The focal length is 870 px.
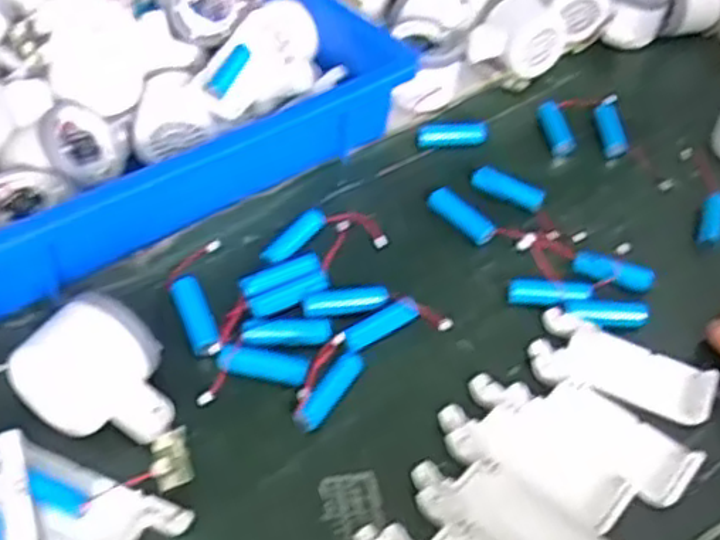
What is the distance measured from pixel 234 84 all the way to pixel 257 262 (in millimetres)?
132

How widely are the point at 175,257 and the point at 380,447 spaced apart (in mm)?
182

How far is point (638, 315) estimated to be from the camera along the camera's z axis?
53.8 cm

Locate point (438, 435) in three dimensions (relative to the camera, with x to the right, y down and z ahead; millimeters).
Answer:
(44, 92, 483)

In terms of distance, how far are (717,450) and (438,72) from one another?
353 millimetres

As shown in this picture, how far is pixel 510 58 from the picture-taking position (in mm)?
718

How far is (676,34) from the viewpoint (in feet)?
2.631

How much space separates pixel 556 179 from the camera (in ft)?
2.160

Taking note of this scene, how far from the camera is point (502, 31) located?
2.335ft

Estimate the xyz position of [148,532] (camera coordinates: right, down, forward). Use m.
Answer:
(-0.104, 0.128, 0.428)

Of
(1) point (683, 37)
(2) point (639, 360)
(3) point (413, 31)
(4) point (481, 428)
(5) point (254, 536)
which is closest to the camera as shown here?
(5) point (254, 536)

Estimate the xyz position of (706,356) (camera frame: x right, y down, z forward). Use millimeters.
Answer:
(213, 53, 530)

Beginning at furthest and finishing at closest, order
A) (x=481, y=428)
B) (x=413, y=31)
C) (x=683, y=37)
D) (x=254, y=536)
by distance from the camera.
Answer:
(x=683, y=37), (x=413, y=31), (x=481, y=428), (x=254, y=536)

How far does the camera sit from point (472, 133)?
0.670 m

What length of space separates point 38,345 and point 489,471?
0.244 metres

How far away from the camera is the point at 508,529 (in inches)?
17.46

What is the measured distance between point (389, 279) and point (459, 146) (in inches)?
6.46

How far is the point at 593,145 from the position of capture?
66.8 cm

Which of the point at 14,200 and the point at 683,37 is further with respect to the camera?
the point at 683,37

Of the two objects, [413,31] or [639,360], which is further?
[413,31]

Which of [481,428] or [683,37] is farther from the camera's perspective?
[683,37]

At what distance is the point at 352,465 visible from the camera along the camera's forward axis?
1.538 ft

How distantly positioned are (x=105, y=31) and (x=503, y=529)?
1.346ft
